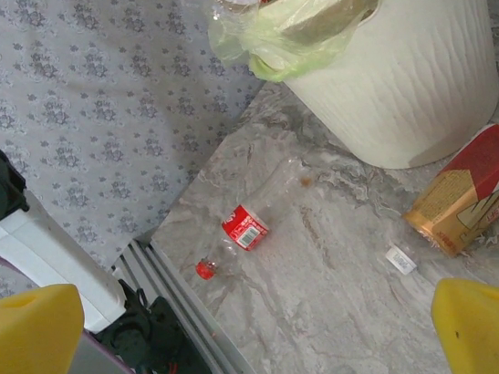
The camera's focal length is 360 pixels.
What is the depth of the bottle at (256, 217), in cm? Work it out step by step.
True size ≈ 24.1 cm
Endpoints: (200, 276), (306, 165)
Size in the image = √((306 - 200)² + (276 - 165)²) = 153 px
Depth = focal length · true size / size in the image = 360 · 24.1 / 153 = 56.7 cm
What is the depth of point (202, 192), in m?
0.75
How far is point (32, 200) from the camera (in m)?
0.39
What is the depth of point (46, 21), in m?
0.61
